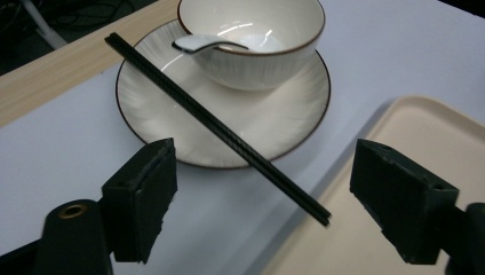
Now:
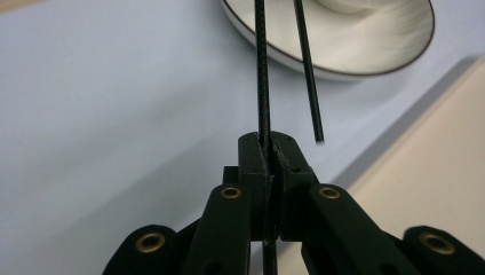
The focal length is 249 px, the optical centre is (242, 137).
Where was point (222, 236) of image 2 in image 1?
on the gripper
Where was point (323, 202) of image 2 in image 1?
on the gripper
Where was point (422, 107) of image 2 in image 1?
[341, 167]
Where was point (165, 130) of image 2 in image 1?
hidden
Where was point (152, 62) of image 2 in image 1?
[74, 179]
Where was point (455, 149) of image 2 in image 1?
hidden
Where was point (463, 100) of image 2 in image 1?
hidden
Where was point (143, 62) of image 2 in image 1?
[65, 181]
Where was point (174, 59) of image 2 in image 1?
[94, 171]
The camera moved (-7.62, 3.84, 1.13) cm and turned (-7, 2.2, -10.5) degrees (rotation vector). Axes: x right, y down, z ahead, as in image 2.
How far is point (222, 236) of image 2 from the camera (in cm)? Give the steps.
In image 1: it moves with the camera, so can't triangulate
Depth ≈ 5.4 cm
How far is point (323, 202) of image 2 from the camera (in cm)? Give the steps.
In image 1: it moves with the camera, so can't triangulate
Depth ≈ 6.6 cm
